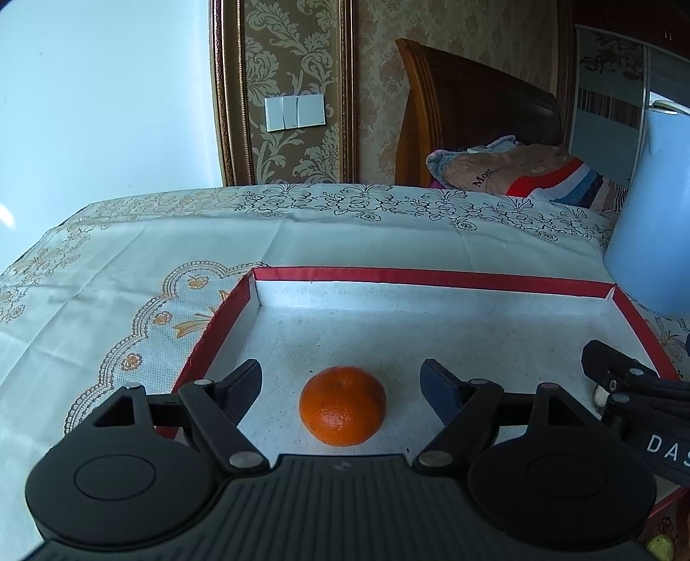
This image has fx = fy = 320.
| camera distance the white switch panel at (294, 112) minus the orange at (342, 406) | 61.0 cm. |
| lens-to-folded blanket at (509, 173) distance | 90.5 cm. |
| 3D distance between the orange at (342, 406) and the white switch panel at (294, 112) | 80.5 cm. |
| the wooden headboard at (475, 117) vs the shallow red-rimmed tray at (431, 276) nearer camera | The shallow red-rimmed tray. |
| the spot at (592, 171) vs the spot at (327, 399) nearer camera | The spot at (327, 399). |
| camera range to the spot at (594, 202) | 121.0 cm. |
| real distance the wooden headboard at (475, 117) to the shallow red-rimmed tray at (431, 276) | 122.9 cm. |
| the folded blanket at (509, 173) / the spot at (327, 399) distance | 103.0 cm. |
